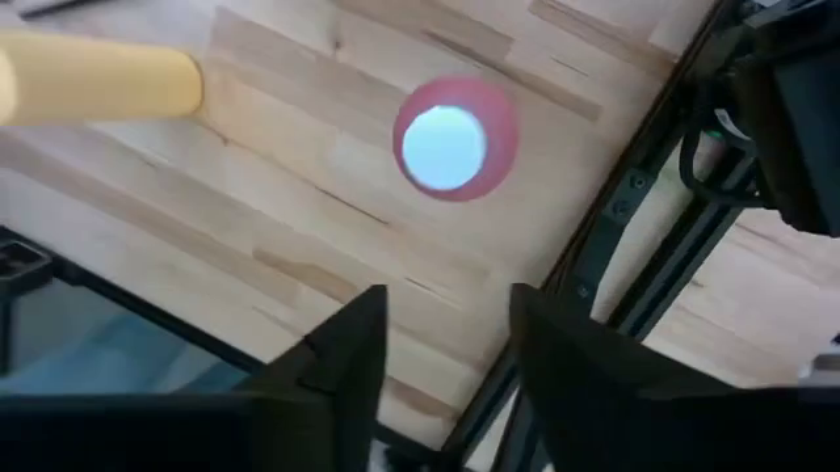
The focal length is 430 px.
how far left or right do the fingers have to go to be in line with the yellow bottle @ [74, 79]
[A] left: 196mm
[B] right: 196mm
[A] left: 196mm
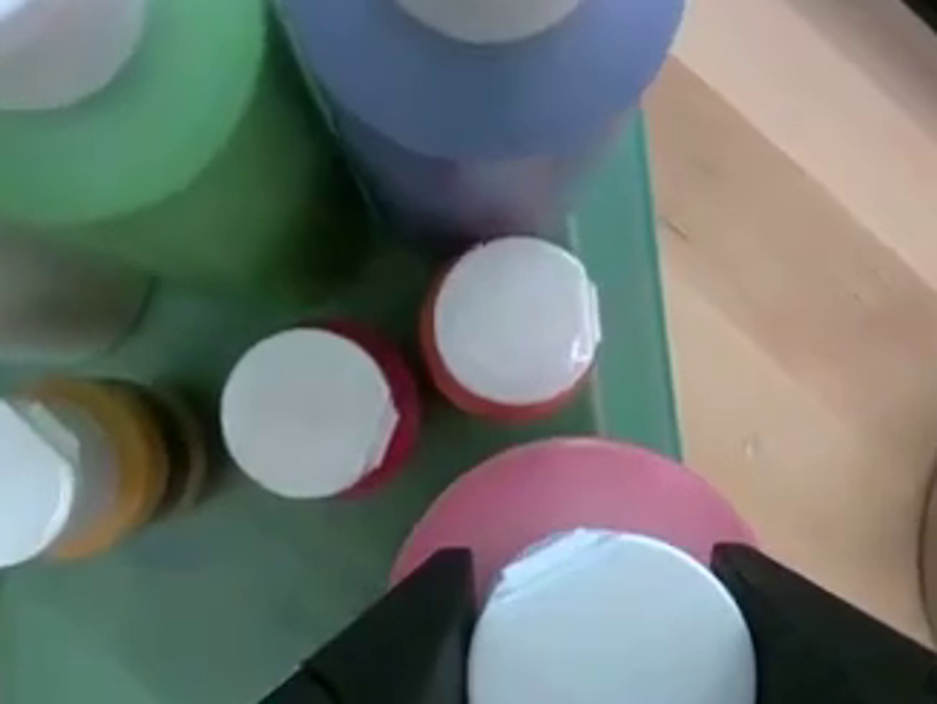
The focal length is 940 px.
how far left or right do the fingers have to go to be in line with the green bottle @ [79, 81]
[A] left: 57mm
[B] right: 57mm
[A] left: 57mm
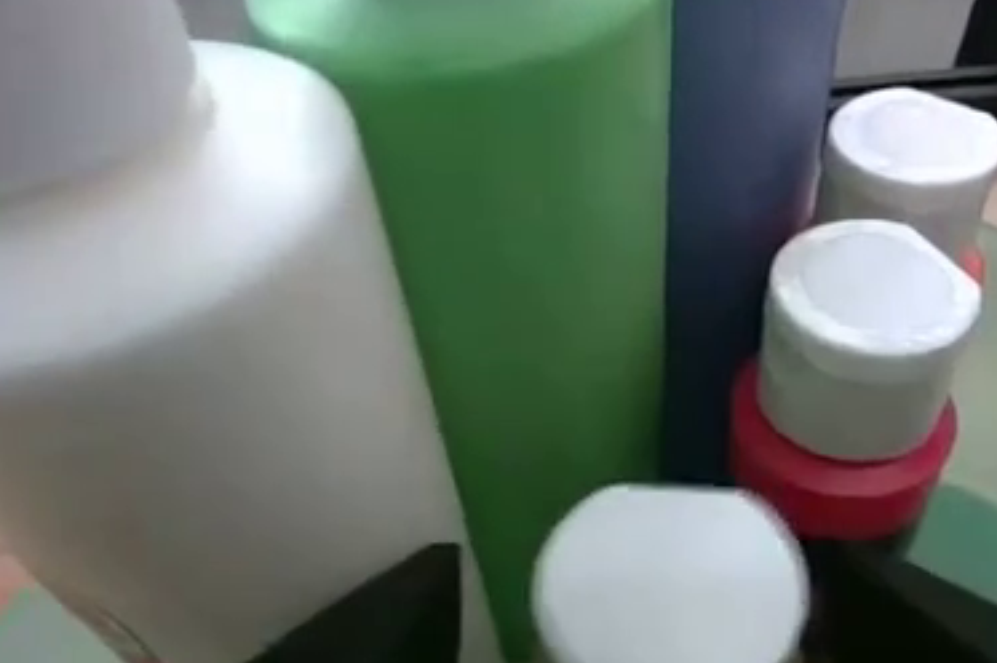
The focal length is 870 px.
how far left or right do the fingers have to go to be in line with the bottle @ [84, 287]
[A] left: 43mm
[B] right: 43mm
[A] left: 43mm
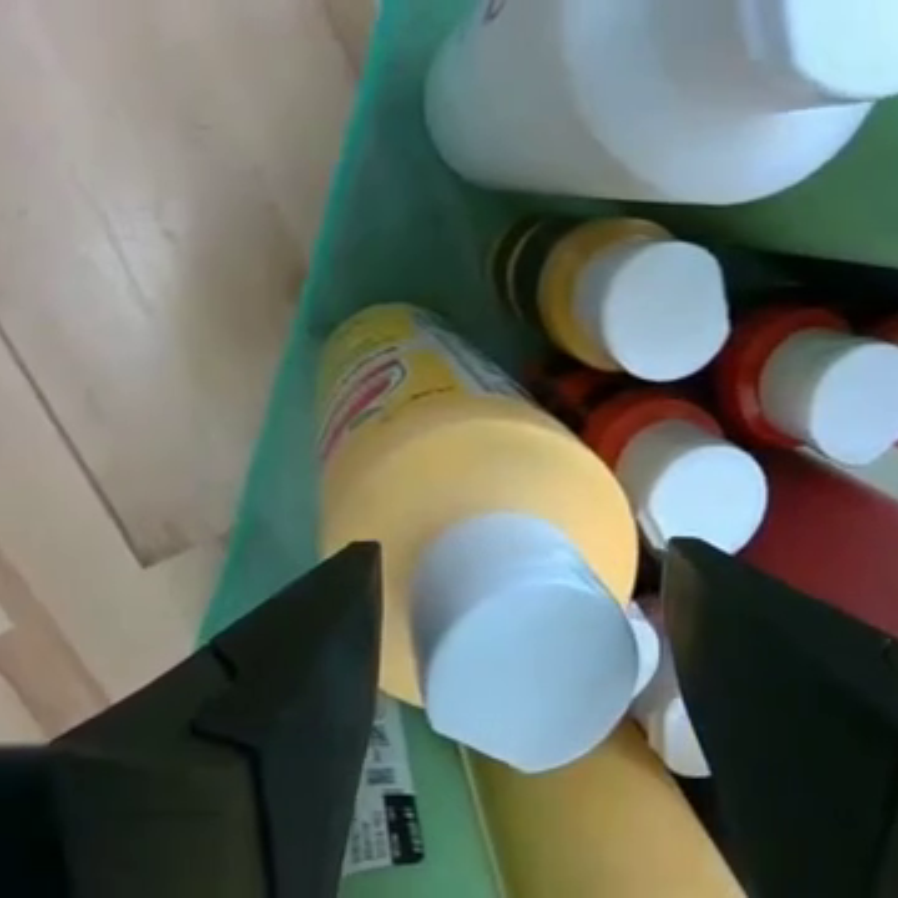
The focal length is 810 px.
how far left or right do the fingers have to go to be in line with the yellow bottle @ [487, 502]
I need it in millimeters.
Left: 8mm
